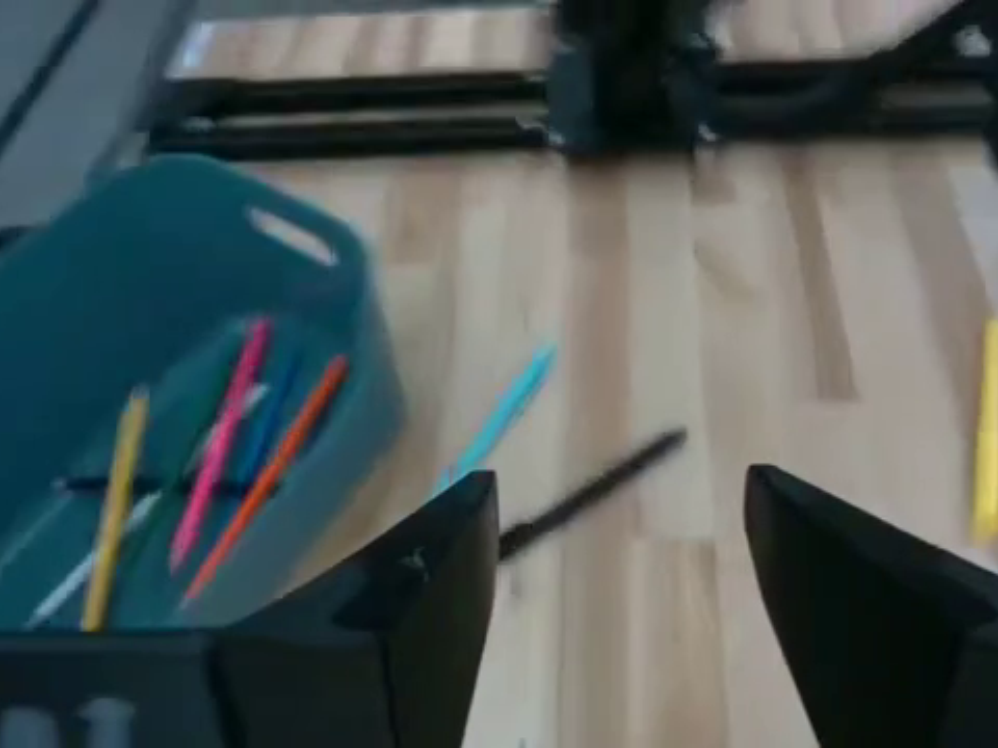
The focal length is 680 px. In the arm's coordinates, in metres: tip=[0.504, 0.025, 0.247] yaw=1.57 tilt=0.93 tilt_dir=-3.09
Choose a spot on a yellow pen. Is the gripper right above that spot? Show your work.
Yellow pen: pixel (994, 491)
Spot straight below the gripper: (616, 708)
Offset right in the picture: about 0.202 m
Offset up in the picture: about 0.098 m
Picture right, in the arm's axes = (cos(yaw), sin(yaw)) = (cos(1.57), sin(1.57)) = (0.001, 1.000)
Picture up, in the arm's axes = (-sin(yaw), cos(yaw)) = (-1.000, 0.001)
Move = offset right * picture right + offset up * picture up = 0.202 * (0.001, 1.000) + 0.098 * (-1.000, 0.001) = (-0.098, 0.202) m
Goal = tip + move = (0.504, 0.025) + (-0.098, 0.202) = (0.406, 0.227) m
Distance to move = sqrt((-0.098)^2 + 0.202^2) = 0.225 m
Lined up (within 0.02 m)? 0.225 >= 0.02, so no
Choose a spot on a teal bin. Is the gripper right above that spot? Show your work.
Teal bin: pixel (113, 304)
Spot straight below the gripper: (616, 708)
Offset right in the picture: about -0.268 m
Offset up in the picture: about 0.196 m
Picture right, in the arm's axes = (cos(yaw), sin(yaw)) = (cos(1.57), sin(1.57)) = (0.001, 1.000)
Picture up, in the arm's axes = (-sin(yaw), cos(yaw)) = (-1.000, 0.001)
Move = offset right * picture right + offset up * picture up = -0.268 * (0.001, 1.000) + 0.196 * (-1.000, 0.001) = (-0.196, -0.268) m
Goal = tip + move = (0.504, 0.025) + (-0.196, -0.268) = (0.308, -0.243) m
Distance to move = sqrt((-0.196)^2 + (-0.268)^2) = 0.332 m
Lined up (within 0.02 m)? 0.332 >= 0.02, so no
